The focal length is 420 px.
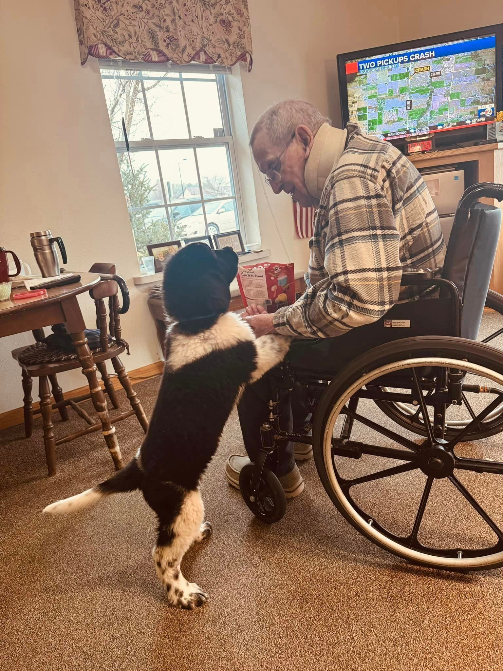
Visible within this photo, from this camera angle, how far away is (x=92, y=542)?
56.4 inches

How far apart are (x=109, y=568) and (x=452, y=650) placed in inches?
38.3

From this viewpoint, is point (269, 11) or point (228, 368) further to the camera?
point (269, 11)

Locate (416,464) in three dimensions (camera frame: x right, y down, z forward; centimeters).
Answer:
(42, 33, 107)

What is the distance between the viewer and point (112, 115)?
2.62 meters

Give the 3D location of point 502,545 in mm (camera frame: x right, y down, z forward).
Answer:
(624, 522, 1039)

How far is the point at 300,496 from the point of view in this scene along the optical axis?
149cm

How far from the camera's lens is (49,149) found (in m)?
2.30

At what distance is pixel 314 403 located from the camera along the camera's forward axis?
1.52 m

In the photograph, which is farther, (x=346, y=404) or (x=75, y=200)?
(x=75, y=200)

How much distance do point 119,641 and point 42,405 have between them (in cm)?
102

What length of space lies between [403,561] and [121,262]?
7.29 feet

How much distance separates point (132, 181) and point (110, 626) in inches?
97.5

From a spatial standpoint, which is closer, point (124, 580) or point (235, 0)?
point (124, 580)

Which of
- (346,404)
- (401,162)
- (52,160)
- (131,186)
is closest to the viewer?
(401,162)

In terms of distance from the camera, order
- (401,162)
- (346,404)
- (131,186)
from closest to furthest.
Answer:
(401,162), (346,404), (131,186)

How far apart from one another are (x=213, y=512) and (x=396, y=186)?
1.20 meters

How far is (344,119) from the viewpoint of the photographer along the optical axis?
328cm

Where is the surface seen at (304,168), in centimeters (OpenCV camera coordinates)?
(16, -49, 123)

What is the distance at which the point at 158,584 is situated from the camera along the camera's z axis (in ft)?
4.01

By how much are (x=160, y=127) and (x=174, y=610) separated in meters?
2.77

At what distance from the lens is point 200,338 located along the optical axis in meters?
1.13

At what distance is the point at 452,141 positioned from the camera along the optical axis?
10.2 feet
